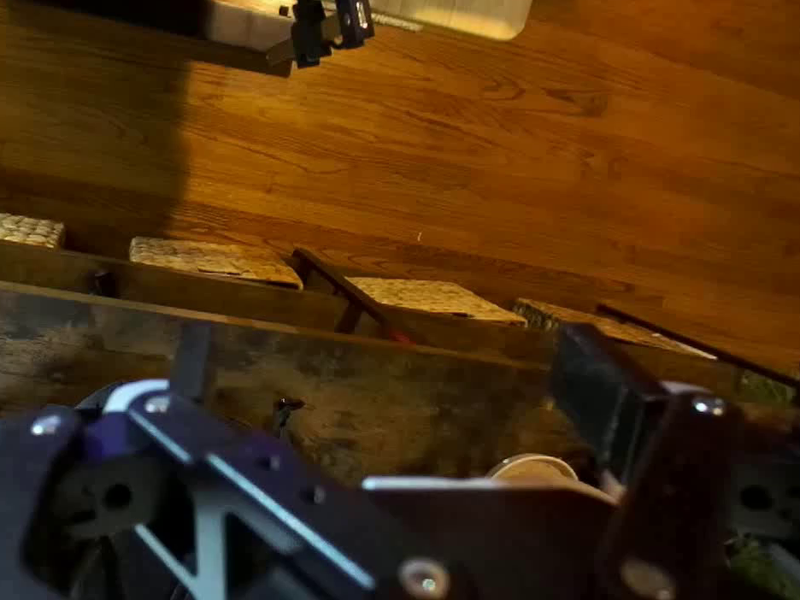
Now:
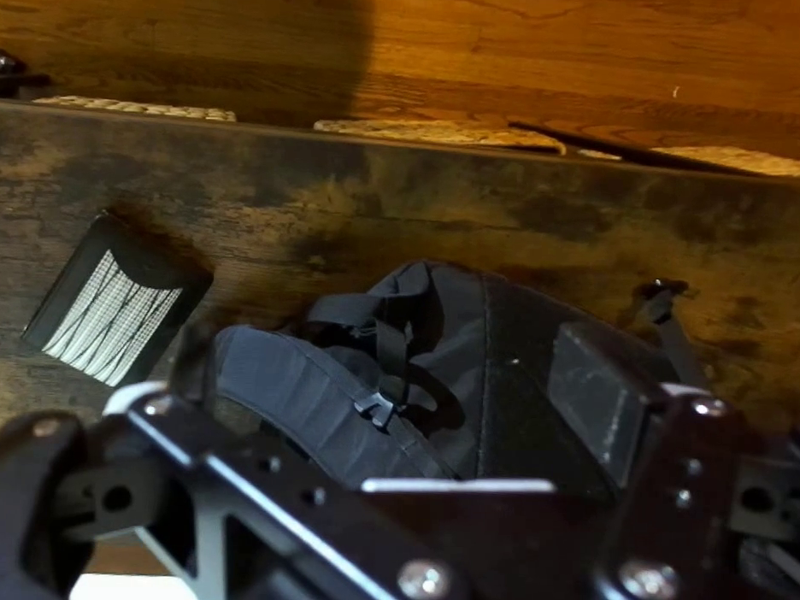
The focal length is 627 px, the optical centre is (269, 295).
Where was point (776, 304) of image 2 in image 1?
[364, 416]
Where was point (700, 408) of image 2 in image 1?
on the gripper
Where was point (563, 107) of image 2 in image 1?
[337, 240]
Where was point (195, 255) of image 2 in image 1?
out of view
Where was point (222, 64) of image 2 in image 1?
[60, 181]
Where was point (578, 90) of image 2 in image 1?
[347, 228]
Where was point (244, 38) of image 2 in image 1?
[81, 163]
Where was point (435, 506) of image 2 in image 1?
on the gripper
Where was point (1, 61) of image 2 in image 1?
out of view
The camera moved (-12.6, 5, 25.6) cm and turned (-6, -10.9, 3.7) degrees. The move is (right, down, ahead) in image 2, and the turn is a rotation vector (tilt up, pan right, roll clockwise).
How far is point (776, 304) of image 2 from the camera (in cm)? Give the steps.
Same point in image 1: (364, 416)
Lens distortion: small
With the camera's turn undone = (364, 416) rotated by (6, 10.9, -3.7) degrees = (495, 343)
Parallax in x = 495 − 776 = -281 px
Pixels from centre = 495 − 269 = 226 px
Depth = (focal length × move right − pixels from centre × move ahead) ÷ parallax = (627 × (-12.6) − 226 × 25.6) ÷ (-281) = (-7900.2 − 5785.6) ÷ (-281) = -13685.8 ÷ (-281) = 48.7 cm
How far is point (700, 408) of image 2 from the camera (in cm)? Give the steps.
Same point in image 1: it moves with the camera, so can't triangulate
Depth ≈ 11.6 cm
